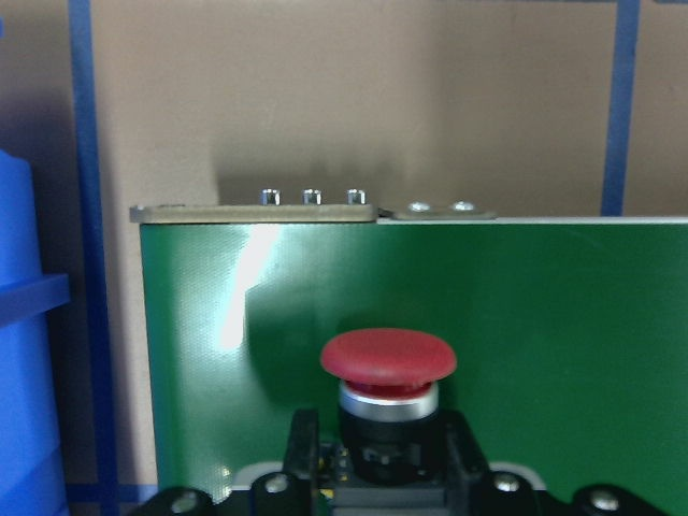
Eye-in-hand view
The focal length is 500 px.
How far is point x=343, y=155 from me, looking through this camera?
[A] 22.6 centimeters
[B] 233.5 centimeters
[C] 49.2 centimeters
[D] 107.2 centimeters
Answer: A
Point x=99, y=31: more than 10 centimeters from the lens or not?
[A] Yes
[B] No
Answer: A
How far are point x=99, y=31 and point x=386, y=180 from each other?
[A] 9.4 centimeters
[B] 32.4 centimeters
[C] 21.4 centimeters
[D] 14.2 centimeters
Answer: D
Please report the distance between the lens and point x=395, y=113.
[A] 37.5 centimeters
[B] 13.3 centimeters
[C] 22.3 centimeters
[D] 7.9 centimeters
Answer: C
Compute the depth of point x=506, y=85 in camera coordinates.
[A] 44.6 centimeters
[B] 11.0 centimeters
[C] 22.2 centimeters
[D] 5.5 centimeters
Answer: C
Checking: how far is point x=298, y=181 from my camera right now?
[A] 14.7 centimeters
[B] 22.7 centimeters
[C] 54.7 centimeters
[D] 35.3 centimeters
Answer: B
